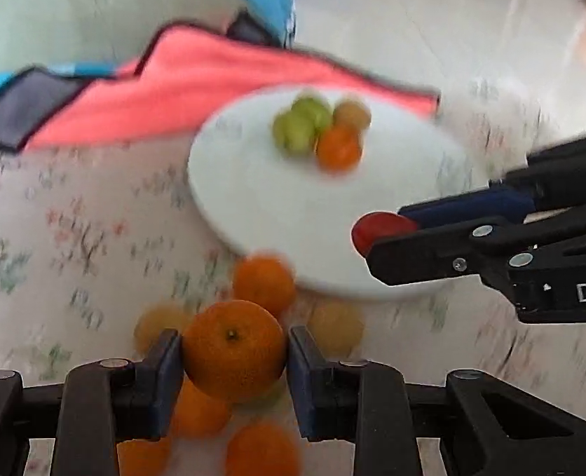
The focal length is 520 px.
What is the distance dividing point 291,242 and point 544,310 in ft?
0.60

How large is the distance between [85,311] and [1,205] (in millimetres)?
109

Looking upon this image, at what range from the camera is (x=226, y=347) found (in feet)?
0.46

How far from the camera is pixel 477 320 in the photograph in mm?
289

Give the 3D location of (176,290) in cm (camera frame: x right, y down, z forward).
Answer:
(-6.2, 2.8, 27.4)

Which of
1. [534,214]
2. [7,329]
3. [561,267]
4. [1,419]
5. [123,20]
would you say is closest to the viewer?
[1,419]

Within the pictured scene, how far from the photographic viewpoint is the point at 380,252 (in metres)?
0.19

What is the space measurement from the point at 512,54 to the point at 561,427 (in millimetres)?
1596

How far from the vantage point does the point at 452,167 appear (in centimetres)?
36.8

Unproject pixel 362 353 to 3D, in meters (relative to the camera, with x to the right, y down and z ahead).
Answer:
(0.036, 0.059, 0.264)

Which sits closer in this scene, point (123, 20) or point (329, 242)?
point (329, 242)

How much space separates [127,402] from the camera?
0.332 feet

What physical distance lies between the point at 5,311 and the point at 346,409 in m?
0.21

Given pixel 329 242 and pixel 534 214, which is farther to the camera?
pixel 329 242

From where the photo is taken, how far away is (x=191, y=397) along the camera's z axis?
0.690 ft

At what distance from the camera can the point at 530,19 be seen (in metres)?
1.72

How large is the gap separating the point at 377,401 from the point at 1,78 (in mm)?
439

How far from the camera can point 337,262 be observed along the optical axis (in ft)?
0.97

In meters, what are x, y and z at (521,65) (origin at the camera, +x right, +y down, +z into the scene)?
(0.687, -0.496, 1.384)

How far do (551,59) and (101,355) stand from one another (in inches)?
65.72

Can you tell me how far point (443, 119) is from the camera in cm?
44.1

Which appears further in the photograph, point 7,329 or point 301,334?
point 7,329

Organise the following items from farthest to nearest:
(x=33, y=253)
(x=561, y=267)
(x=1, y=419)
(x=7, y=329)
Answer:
(x=33, y=253), (x=7, y=329), (x=561, y=267), (x=1, y=419)
